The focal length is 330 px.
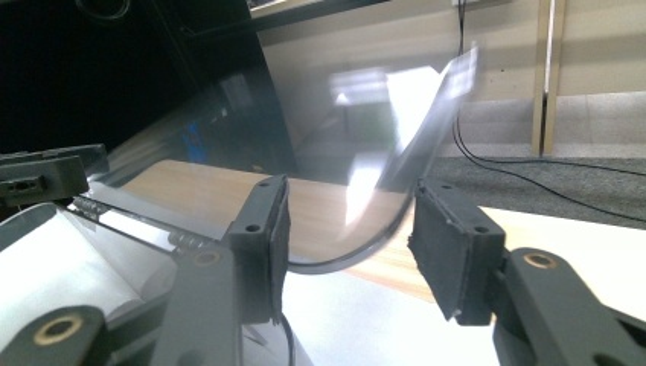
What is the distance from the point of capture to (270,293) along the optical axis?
0.08 meters

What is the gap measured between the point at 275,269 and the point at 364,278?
0.500ft

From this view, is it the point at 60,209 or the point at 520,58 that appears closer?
the point at 60,209

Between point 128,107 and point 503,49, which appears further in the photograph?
point 128,107

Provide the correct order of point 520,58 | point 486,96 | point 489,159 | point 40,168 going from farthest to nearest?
point 489,159, point 486,96, point 520,58, point 40,168

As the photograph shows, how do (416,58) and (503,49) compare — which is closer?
(503,49)

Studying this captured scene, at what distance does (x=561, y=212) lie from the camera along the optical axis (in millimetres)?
1024

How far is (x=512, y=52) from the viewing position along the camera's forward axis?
104.8 centimetres

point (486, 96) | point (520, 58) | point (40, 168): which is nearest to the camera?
point (40, 168)

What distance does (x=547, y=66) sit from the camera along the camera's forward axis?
1.03 meters

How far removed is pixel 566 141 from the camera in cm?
124.8

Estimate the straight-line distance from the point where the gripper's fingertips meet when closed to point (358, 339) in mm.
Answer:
98

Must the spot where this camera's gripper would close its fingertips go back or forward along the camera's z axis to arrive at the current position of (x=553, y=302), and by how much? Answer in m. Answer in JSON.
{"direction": "back", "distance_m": 0.058}

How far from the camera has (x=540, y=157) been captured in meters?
1.24

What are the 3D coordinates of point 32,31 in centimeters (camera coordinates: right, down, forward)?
(-86.8, -45.2, 98.7)

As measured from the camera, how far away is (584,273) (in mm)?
188

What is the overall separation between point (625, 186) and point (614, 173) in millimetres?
69

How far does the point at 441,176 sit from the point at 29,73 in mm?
1432

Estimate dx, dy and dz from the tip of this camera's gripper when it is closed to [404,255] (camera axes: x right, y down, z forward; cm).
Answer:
(4.9, 4.5, 11.9)

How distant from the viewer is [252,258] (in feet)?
0.24

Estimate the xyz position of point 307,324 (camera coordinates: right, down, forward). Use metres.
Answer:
(-0.009, 0.081, 0.190)

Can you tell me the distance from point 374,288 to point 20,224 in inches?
8.69

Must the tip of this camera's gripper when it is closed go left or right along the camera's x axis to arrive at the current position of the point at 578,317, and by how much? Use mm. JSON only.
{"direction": "right", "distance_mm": 31}

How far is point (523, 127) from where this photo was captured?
1391mm

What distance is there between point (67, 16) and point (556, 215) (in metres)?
1.67

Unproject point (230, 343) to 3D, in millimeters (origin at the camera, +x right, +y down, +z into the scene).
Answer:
(-13, 24, 48)

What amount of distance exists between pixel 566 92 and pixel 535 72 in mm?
118
